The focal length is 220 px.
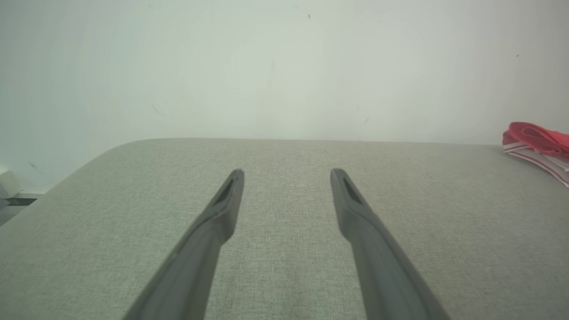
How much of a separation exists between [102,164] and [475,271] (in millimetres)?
551

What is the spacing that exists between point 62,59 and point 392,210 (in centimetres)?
81.2

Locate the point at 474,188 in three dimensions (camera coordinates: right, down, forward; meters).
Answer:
(0.283, 0.028, 0.312)

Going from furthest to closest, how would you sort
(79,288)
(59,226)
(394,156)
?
(394,156) → (59,226) → (79,288)

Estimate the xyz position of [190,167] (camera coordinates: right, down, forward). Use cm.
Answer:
(-15.3, -0.3, 34.6)

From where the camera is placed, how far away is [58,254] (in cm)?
20.9

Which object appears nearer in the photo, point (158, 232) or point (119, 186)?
point (158, 232)

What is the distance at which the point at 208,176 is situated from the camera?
0.321 m

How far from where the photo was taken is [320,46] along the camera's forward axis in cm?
52.5

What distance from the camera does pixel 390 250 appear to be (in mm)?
67

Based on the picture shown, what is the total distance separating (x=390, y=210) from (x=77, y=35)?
2.526ft

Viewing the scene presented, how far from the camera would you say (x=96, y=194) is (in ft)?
0.960

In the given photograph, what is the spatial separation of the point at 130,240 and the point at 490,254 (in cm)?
38.0

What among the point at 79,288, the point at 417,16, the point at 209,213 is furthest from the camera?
the point at 417,16

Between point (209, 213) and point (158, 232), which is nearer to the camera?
point (209, 213)

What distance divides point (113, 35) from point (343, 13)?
550 mm

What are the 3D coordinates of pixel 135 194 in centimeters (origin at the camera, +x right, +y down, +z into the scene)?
(-20.3, 3.3, 28.8)

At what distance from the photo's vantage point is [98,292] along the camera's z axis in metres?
0.179

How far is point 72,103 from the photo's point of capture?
22.19 inches

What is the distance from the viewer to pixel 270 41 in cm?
51.6

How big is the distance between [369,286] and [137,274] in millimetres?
216

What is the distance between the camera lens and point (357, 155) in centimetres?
39.3

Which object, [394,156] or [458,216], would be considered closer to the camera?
[458,216]
